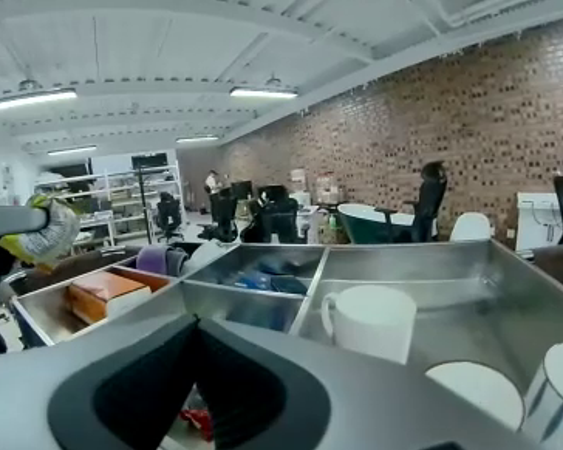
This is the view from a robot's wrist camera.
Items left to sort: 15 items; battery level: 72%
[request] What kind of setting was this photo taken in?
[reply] It was taken in a large indoor workspace with office chairs, shelves and a brick wall.
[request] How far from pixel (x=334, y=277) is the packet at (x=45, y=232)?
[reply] It comes to 1.6ft.
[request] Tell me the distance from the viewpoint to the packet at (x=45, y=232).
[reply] I'd estimate 0.5ft.
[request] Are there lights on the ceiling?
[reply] Yes, there are.
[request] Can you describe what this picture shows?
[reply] A gripper is in front of a divided metal tray holding mugs and assorted items, with a room of chairs and shelves behind it.
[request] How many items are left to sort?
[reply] There are 15 items left to sort.
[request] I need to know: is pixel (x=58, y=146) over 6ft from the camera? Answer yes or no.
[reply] Yes.
